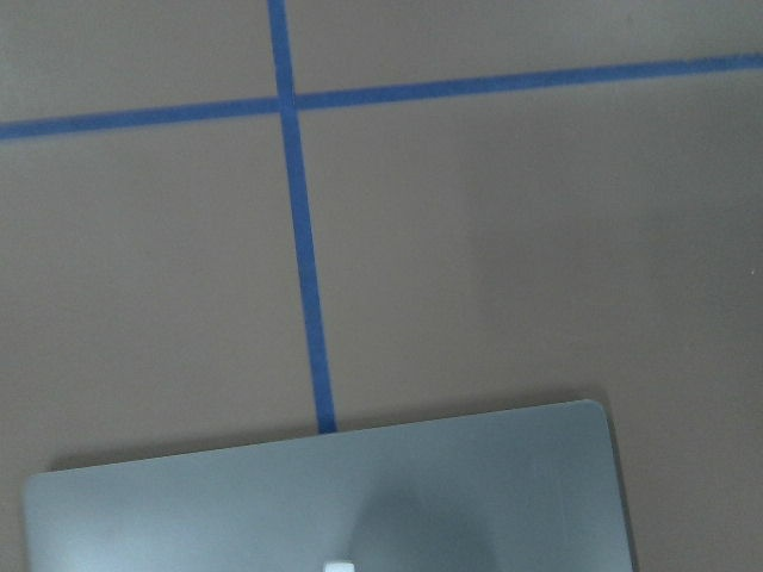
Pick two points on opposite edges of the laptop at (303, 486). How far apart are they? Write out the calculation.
True size ≈ 31.0 cm
Edge pixels: (28, 486), (618, 486)
Size in the image = 618 - 28 = 590 px
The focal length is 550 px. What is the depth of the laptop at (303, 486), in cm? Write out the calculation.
Distance from the camera = focal length × true size / size in the image = 550 × 31.0 / 590 = 28.9 cm
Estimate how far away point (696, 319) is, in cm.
31.2
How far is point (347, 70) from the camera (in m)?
0.32
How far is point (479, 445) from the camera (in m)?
0.30
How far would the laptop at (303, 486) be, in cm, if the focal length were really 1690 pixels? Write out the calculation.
Distance from the camera = focal length × true size / size in the image = 1690 × 31.0 / 590 = 88.8 cm
